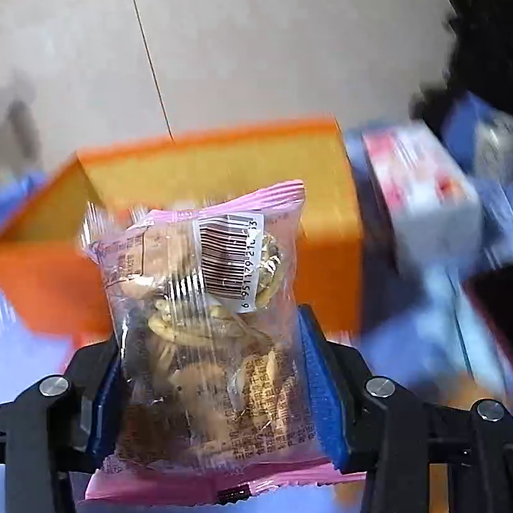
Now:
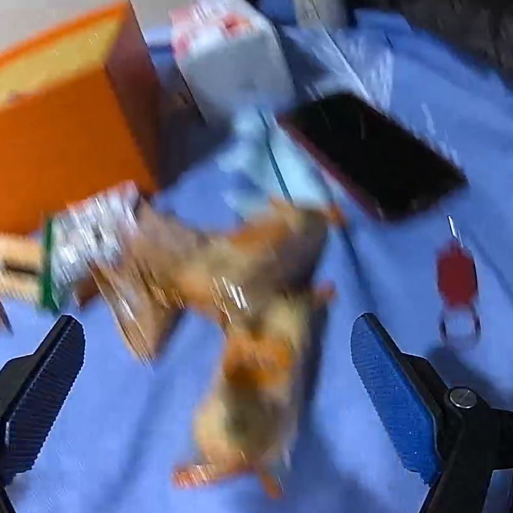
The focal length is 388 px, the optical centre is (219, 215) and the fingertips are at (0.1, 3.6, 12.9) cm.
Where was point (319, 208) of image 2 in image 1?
[495, 386]
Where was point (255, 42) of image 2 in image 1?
[465, 212]
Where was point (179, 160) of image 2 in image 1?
[374, 308]
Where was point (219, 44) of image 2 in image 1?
[434, 208]
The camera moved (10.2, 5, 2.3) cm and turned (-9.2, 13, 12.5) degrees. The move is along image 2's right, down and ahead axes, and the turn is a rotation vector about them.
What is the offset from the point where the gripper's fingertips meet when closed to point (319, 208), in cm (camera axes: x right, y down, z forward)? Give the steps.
Match in image 1: (495, 386)
Lens distortion: too large to triangulate
Depth ≈ 23.6 cm
Right of the camera ≈ 6.3 cm
Down from the camera ≈ -0.4 cm
From the fingertips = (right, down, depth) − fingertips = (6.3, -0.4, 23.6) − (0.1, 3.6, 12.9) = (6.2, -4.0, 10.7) cm
If I closed now, would that point be between the fingertips? no
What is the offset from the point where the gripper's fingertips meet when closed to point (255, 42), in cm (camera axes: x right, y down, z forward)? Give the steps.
Match in image 1: (465, 212)
Lens distortion: too large to triangulate
Depth ≈ 29.9 cm
Right of the camera ≈ 3.0 cm
Down from the camera ≈ -14.3 cm
From the fingertips = (right, down, depth) − fingertips = (3.0, -14.3, 29.9) − (0.1, 3.6, 12.9) = (2.9, -17.9, 17.0) cm
If I closed now, would that point be between the fingertips? no
